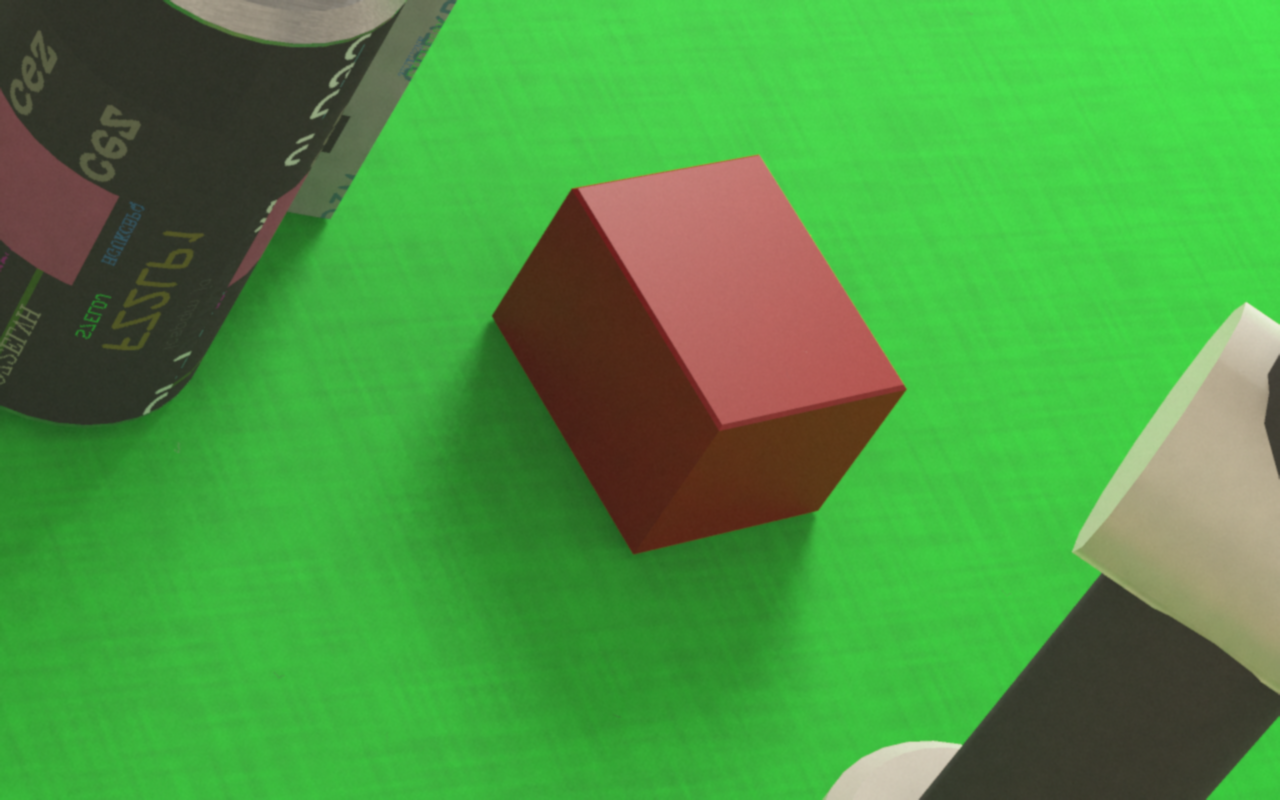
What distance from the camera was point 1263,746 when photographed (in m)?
1.077

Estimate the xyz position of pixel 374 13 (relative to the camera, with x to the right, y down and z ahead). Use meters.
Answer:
(-0.047, -0.069, 0.923)

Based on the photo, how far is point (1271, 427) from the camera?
0.867m

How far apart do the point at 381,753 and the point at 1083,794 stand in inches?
5.49

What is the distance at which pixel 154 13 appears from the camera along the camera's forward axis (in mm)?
910

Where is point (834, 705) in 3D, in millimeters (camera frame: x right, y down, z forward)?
(39, 61, 1034)

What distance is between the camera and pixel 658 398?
3.346 feet

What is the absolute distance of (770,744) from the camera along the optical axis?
3.348 ft

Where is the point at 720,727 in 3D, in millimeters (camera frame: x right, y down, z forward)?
(16, 64, 1018)

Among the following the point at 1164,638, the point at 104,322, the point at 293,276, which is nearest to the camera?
the point at 1164,638

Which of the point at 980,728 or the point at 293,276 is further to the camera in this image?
the point at 293,276

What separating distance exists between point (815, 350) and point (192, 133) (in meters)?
0.158

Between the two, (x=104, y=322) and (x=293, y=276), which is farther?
(x=293, y=276)

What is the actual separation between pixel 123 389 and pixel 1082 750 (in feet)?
0.655

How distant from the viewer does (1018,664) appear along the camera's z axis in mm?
1062

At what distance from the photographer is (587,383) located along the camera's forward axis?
103.8 centimetres

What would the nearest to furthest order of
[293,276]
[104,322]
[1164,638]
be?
[1164,638] → [104,322] → [293,276]

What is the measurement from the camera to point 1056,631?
3.057ft

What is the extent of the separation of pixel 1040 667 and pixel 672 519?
0.407 ft

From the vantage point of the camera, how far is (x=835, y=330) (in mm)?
1036

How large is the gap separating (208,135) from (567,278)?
12.8 centimetres

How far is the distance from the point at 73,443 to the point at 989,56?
0.905ft
